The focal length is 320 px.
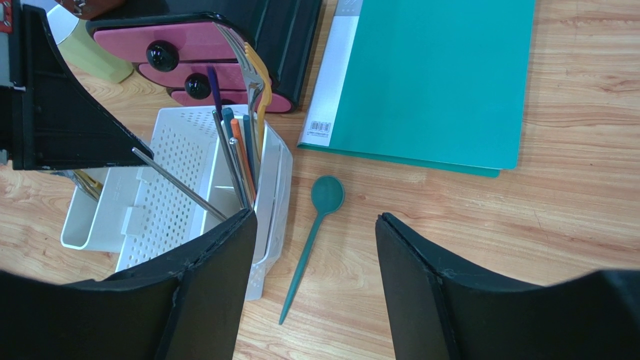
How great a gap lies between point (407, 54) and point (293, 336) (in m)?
0.36

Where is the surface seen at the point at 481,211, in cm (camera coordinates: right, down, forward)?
(17.4, 3.4, 33.6)

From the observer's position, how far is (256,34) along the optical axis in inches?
12.04

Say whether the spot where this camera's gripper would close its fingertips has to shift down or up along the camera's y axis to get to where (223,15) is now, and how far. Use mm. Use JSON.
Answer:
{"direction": "up", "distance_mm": 158}

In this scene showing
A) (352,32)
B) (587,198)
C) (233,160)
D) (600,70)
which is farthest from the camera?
(352,32)

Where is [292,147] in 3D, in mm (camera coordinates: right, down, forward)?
(-30, -42, 425)

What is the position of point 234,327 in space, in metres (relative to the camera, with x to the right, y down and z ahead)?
(-0.030, 0.054, 0.118)

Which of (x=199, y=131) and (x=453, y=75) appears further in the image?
(x=199, y=131)

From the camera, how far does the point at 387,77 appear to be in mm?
393

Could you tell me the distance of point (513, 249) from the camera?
0.32 m

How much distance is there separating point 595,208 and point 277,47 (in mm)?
358

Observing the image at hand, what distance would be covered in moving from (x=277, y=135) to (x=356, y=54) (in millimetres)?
177

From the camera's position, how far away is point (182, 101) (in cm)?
46.1

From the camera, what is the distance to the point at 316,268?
0.37 metres

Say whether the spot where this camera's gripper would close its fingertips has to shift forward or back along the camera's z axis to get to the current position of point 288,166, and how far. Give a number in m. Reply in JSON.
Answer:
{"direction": "forward", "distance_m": 0.195}

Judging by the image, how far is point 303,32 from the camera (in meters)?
0.41

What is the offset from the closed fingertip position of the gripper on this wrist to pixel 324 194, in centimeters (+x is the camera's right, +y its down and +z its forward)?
(1.1, 0.1, 23.1)

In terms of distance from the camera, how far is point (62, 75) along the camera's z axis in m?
0.20

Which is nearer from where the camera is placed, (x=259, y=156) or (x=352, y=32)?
(x=259, y=156)

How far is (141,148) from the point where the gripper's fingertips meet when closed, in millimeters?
178

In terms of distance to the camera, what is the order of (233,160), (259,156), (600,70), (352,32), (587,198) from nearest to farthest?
(233,160) < (259,156) < (587,198) < (600,70) < (352,32)

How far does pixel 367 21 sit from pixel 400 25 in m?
0.04

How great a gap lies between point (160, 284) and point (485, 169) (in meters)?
0.35

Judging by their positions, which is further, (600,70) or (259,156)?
(600,70)

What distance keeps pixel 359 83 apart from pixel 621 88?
27.3cm

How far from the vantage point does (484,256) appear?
1.062 feet

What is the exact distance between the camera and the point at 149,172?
357 mm
